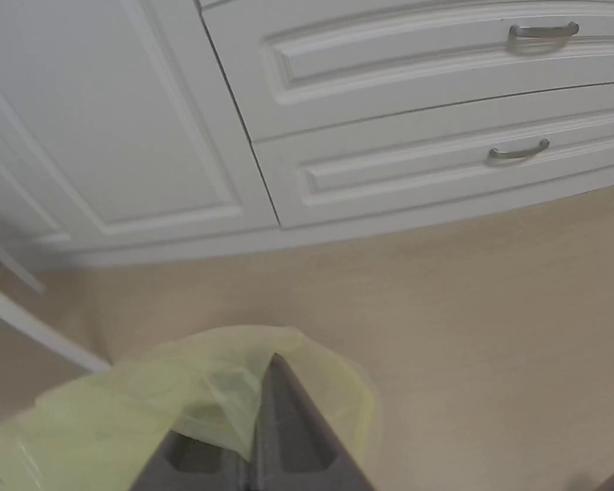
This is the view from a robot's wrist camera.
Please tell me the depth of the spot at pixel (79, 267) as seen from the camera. 647 mm
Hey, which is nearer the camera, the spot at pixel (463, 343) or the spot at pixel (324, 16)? the spot at pixel (324, 16)
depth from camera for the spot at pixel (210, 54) 284 mm
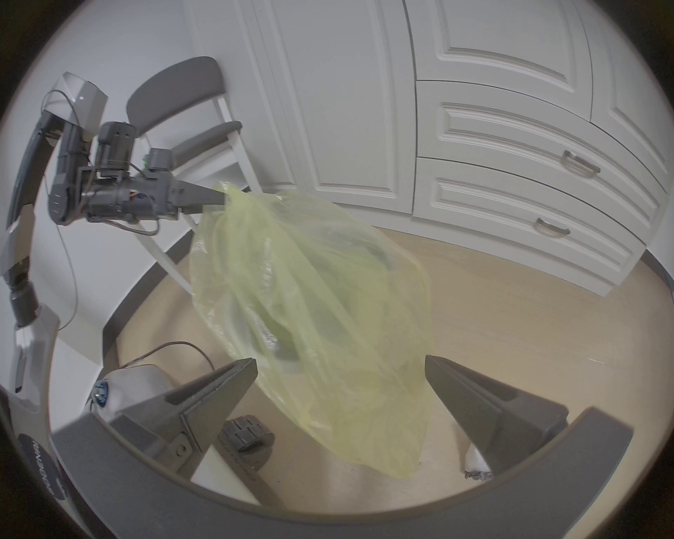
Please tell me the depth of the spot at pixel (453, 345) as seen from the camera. 335 mm
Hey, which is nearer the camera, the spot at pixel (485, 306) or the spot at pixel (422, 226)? the spot at pixel (485, 306)
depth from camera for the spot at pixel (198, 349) 433 mm
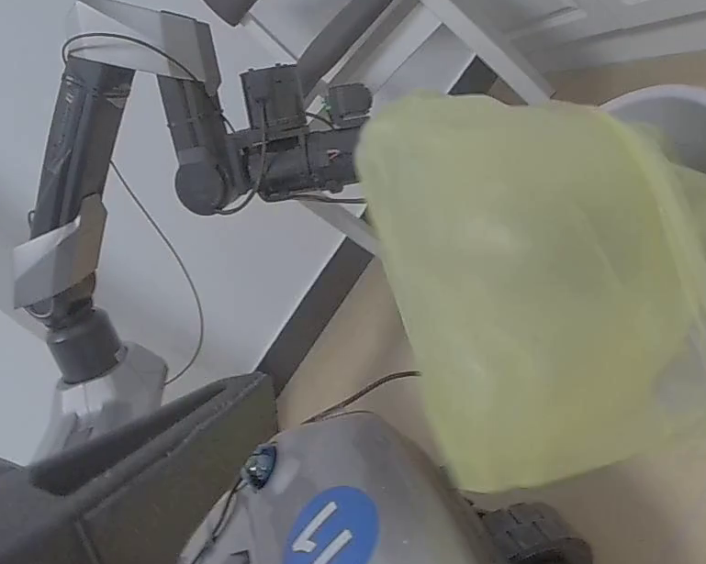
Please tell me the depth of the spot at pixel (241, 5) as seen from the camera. 847 mm
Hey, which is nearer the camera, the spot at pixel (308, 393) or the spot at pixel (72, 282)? the spot at pixel (72, 282)
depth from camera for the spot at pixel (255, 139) 456 mm
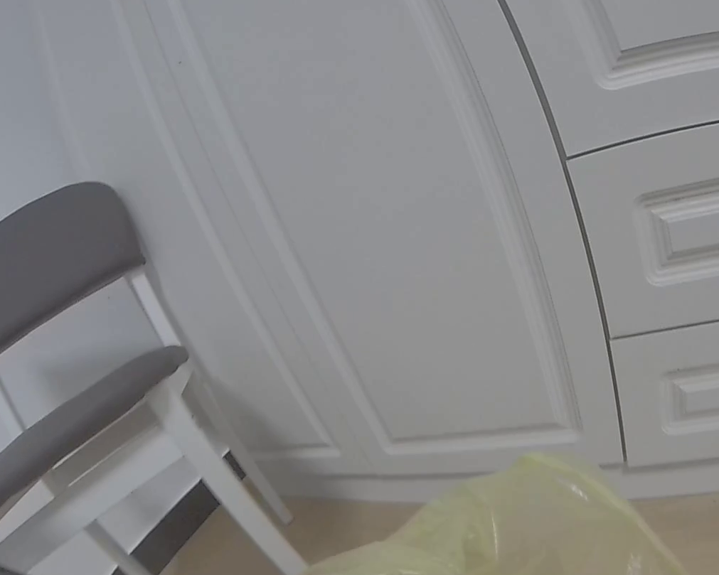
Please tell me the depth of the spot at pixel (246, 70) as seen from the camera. 439 mm
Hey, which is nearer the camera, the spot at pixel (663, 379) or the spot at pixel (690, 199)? the spot at pixel (690, 199)
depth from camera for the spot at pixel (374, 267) 441 mm
